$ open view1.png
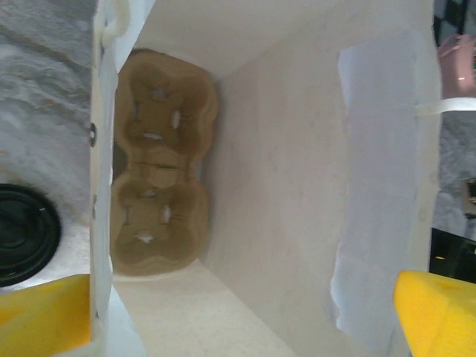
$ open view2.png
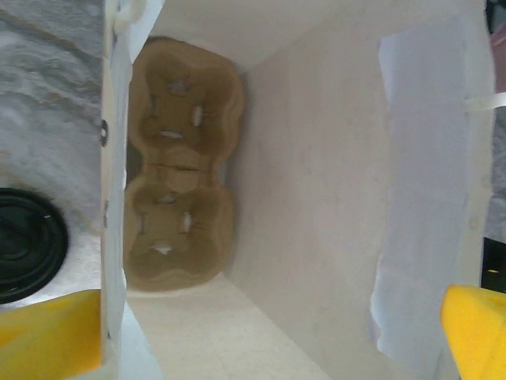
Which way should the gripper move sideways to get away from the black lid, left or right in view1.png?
Right.

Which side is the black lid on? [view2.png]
Left.

